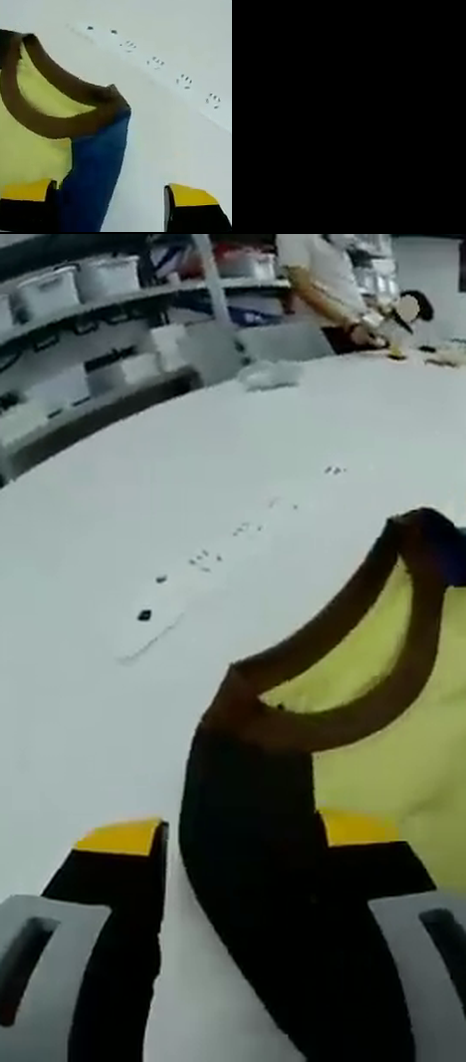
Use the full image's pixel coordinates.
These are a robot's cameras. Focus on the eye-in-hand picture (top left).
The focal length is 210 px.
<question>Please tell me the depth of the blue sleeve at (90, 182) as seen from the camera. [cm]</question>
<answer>13.0 cm.</answer>
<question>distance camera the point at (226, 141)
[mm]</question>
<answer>197 mm.</answer>
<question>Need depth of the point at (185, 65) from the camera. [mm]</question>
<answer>262 mm.</answer>
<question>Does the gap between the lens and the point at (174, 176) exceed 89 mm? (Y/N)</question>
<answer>Y.</answer>
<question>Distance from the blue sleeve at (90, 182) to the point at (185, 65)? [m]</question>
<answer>0.202 m.</answer>
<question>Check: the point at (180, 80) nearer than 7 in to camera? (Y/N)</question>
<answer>N.</answer>
